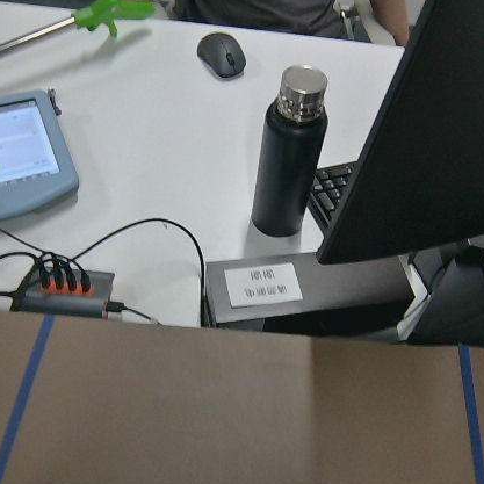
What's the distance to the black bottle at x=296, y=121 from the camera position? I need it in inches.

22.5

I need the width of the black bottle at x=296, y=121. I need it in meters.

0.064

